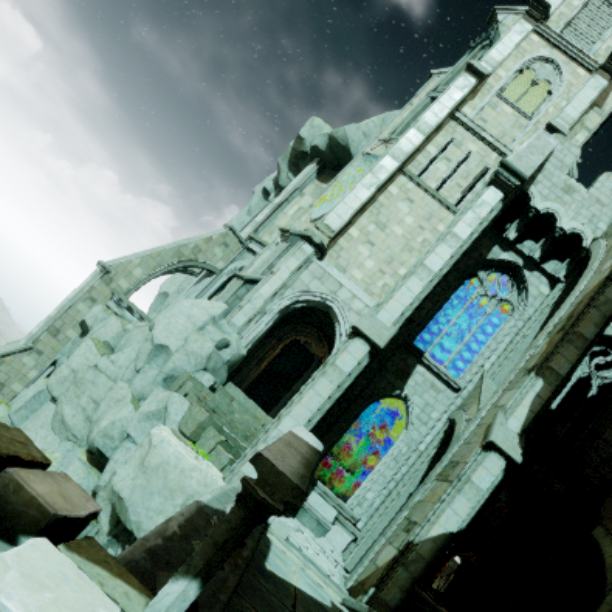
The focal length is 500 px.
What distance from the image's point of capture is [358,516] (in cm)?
1629

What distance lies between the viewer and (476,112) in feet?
72.0

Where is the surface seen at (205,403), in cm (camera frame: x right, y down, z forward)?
(-319, 311, 1542)

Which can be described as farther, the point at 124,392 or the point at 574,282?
the point at 574,282

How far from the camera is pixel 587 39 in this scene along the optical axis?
80.7ft

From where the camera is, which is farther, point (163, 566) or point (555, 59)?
point (555, 59)

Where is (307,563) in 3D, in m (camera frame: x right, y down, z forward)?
(0.03, 5.81, 10.62)

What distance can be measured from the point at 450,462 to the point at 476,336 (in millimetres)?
13109

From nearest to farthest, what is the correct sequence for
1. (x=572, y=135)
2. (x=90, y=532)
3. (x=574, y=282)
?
(x=90, y=532), (x=574, y=282), (x=572, y=135)

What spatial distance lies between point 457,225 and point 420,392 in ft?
22.5

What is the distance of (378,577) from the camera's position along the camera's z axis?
1106 cm

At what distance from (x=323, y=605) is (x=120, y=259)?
2055 cm

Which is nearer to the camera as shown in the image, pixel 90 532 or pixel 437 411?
pixel 90 532

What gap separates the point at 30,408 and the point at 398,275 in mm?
15469

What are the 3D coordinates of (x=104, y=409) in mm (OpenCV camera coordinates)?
(-6694, 3469, 16150)

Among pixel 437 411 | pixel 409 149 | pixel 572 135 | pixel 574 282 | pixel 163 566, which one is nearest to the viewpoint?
pixel 163 566

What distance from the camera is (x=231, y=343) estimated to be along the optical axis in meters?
17.6

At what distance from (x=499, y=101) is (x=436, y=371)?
12248 mm

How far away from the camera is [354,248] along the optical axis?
19.8 m

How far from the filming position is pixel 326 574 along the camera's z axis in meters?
11.2

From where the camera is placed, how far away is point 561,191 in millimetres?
19473

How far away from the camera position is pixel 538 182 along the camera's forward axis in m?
19.5

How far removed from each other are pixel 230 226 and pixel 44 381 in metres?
11.6
